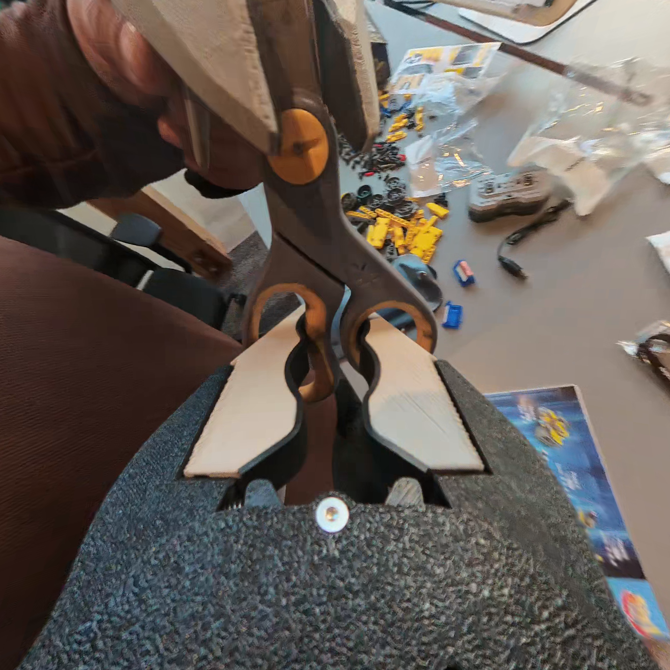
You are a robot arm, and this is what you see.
Of the two, the spot at 643,595 and the spot at 409,92, which is closest to the camera?
Answer:
spot at 643,595
Of the two, the spot at 34,462 and the spot at 315,565, which is closest to the camera?
Answer:
spot at 315,565
Of the two, the spot at 383,427 and the spot at 19,578, which is closest to the camera?
Answer:
spot at 383,427
Range to the spot at 249,538 in cm? Number only.
Answer:
4.8
